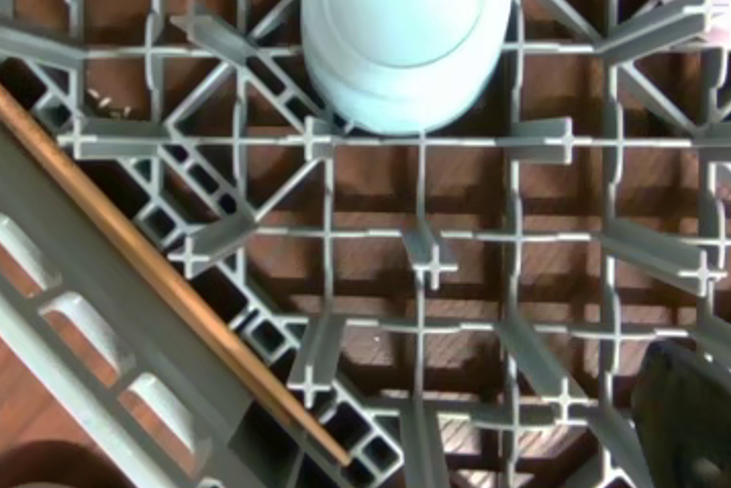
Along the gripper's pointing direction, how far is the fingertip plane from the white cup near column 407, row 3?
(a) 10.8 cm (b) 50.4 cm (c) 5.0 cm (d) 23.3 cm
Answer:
(a)
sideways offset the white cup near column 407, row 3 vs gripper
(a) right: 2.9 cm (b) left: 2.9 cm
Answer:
(a)
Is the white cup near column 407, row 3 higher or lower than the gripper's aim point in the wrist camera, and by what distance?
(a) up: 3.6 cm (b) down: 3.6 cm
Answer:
(a)
